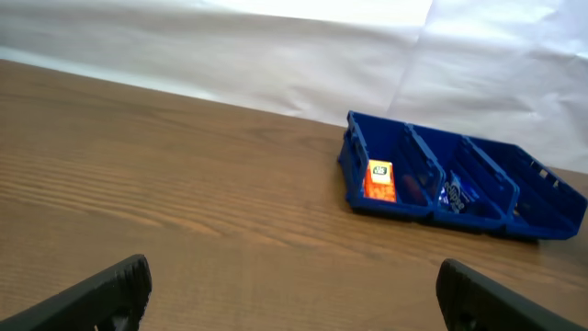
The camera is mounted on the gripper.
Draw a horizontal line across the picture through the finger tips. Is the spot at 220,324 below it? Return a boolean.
true
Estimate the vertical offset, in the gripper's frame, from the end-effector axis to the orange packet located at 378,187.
down 12.2 cm
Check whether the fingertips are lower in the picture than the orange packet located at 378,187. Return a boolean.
true
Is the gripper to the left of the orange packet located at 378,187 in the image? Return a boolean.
true
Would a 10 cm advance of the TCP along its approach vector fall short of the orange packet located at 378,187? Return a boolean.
true
